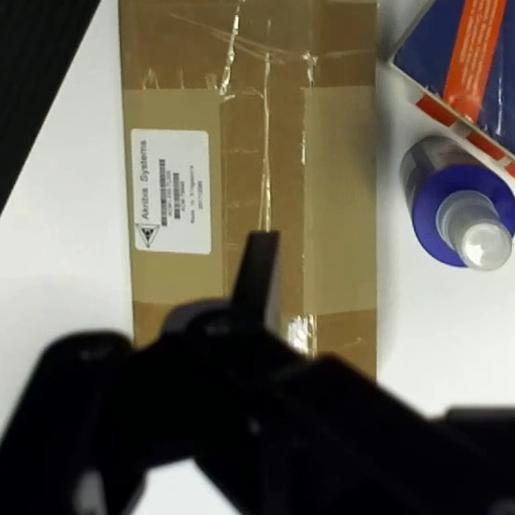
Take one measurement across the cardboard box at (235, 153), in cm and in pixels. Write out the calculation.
Actual size ≈ 15.2 cm
Edges: (126, 153), (374, 153)
Apparent size = 374 - 126 = 248 px
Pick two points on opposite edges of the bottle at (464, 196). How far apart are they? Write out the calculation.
Actual size ≈ 4.9 cm
Edges: (424, 248), (487, 167)
Apparent size = √((487 - 424)² + (248 - 167)²) = 103 px
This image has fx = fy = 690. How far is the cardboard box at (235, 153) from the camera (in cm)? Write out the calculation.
Depth = focal length × actual size / apparent size = 690 × 15.2 / 248 = 42.3 cm
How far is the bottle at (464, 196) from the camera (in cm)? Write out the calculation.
Depth = focal length × actual size / apparent size = 690 × 4.9 / 103 = 32.8 cm
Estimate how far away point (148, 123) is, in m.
0.418
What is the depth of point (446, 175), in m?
0.326
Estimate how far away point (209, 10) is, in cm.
39.8
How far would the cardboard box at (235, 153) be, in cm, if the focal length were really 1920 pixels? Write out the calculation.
Depth = focal length × actual size / apparent size = 1920 × 15.2 / 248 = 117.7 cm
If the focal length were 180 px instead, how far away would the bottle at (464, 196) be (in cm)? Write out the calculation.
Depth = focal length × actual size / apparent size = 180 × 4.9 / 103 = 8.6 cm
